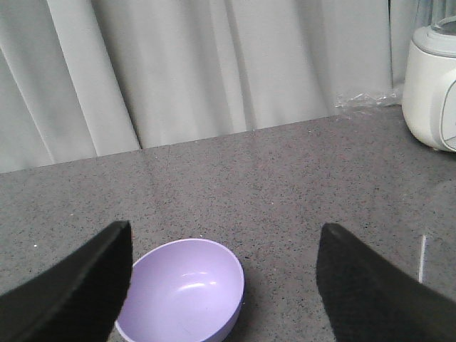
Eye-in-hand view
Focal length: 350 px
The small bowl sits 31.0 centimeters from the gripper's fingertips.
